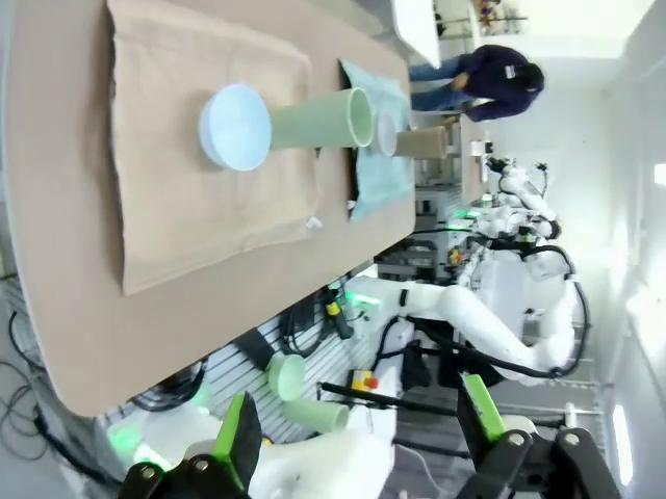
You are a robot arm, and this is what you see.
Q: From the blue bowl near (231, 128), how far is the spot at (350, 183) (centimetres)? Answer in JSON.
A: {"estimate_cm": 47.0}
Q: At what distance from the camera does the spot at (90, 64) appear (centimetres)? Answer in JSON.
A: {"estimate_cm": 31.2}
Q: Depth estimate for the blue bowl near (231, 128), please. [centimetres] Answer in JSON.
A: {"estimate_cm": 47.6}
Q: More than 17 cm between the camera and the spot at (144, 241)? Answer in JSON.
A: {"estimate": true}
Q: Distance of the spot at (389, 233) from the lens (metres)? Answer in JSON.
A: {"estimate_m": 1.109}
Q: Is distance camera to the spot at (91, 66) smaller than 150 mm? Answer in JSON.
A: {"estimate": false}
